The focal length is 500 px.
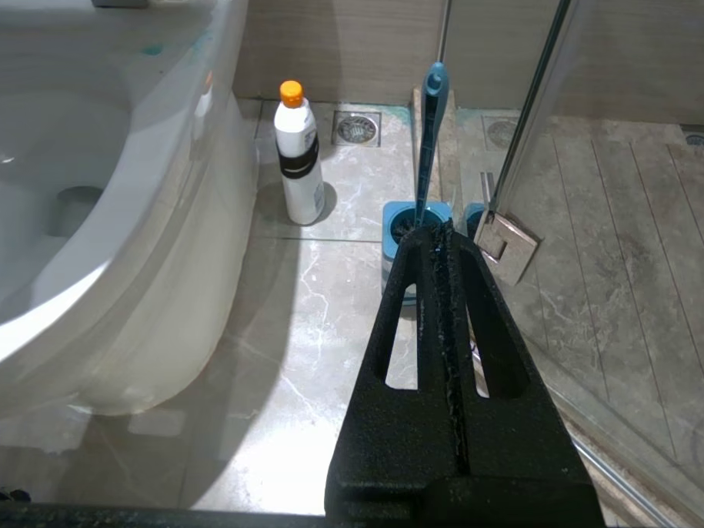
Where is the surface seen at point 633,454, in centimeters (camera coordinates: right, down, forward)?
(34.3, 23.2, 57.4)

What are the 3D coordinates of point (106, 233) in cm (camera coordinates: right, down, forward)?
(-18.0, -2.2, 37.9)

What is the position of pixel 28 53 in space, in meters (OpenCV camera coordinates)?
(-0.355, -0.232, 0.570)

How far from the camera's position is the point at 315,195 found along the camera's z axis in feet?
2.549

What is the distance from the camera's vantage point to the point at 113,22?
21.40 inches

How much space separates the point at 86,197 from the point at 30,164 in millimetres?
71

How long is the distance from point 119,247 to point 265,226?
44.4 cm

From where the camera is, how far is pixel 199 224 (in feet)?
2.118

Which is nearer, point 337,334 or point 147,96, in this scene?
point 147,96

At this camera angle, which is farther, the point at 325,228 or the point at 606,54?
the point at 325,228

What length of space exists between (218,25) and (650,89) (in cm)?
40.3

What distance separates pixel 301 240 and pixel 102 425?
14.88 inches

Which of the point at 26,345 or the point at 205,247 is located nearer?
the point at 26,345

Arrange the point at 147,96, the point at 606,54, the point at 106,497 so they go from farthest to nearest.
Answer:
1. the point at 106,497
2. the point at 147,96
3. the point at 606,54

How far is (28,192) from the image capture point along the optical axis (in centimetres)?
62.4

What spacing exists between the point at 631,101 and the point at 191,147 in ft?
1.187

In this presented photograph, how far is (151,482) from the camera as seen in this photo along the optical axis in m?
0.641

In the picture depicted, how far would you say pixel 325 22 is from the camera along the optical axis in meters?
0.831

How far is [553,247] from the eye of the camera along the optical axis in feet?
1.488

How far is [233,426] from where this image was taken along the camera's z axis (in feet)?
2.190

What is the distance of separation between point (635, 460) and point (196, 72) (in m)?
0.648

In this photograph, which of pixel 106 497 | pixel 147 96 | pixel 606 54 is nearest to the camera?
pixel 606 54

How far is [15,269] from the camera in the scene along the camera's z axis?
0.580 meters
